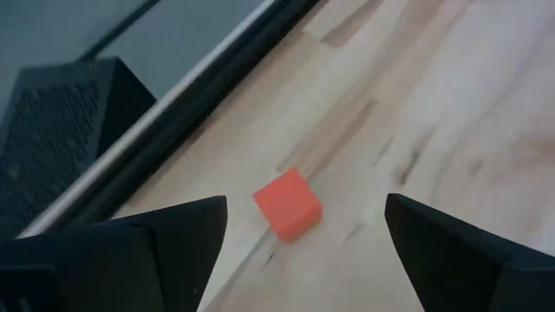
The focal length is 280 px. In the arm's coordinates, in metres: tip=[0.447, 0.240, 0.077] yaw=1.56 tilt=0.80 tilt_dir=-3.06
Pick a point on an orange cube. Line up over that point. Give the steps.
Orange cube: at (288, 204)
Spot straight below the gripper: (308, 239)
Error right in the image ≈ -0.010 m
Error up in the image ≈ 0.014 m
Image right, in the arm's axes = (cos(yaw), sin(yaw)) = (cos(1.56), sin(1.56)) = (0.011, 1.000)
Image up, in the arm's axes = (-sin(yaw), cos(yaw)) = (-1.000, 0.011)
Move = error right * image right + error up * image up = -0.010 * (0.011, 1.000) + 0.014 * (-1.000, 0.011) = (-0.014, -0.010) m
New position = tip + move = (0.447, 0.240) + (-0.014, -0.010) = (0.433, 0.230) m
Length of the move = sqrt((-0.014)^2 + (-0.010)^2) = 0.017 m
Lined up before the move (within 0.02 m)? 0.017 < 0.02, so yes
